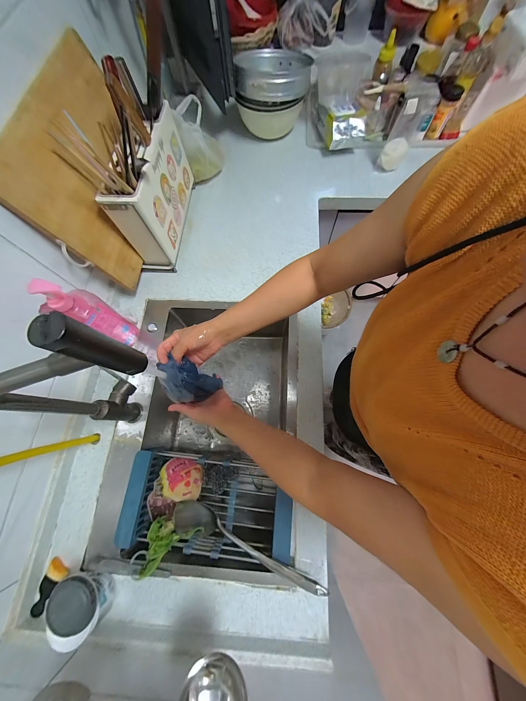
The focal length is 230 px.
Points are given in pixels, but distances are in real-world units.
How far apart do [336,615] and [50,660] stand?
0.569m

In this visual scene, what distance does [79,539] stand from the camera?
19.85 inches

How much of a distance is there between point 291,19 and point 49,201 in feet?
3.531

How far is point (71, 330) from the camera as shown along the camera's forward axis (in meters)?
0.209

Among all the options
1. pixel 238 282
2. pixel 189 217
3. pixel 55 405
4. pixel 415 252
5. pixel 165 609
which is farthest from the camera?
pixel 189 217

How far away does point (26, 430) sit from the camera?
0.450 meters

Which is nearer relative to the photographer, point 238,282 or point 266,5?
point 238,282

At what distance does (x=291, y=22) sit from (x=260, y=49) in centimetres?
14.2

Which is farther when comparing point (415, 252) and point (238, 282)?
point (238, 282)

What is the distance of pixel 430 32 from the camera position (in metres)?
0.790

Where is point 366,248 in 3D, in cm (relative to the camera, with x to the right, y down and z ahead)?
(13.3, -13.2, 29.3)

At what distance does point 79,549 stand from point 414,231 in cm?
82.9

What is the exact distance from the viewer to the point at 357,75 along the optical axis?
32.17 inches

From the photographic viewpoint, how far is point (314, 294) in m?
0.405

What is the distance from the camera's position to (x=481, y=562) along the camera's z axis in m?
0.140

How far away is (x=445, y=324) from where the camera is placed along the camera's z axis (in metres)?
0.211

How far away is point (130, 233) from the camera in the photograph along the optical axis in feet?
1.855

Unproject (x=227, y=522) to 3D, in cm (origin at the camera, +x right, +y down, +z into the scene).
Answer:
(-8.8, 42.5, 56.2)

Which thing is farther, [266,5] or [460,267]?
[266,5]

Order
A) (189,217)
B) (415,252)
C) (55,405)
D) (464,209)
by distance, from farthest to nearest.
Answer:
(189,217) > (55,405) > (415,252) > (464,209)

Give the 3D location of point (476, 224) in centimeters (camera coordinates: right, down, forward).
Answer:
(17.1, -10.1, 18.2)

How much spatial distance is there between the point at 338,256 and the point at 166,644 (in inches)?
29.23

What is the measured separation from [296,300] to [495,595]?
36.8 cm
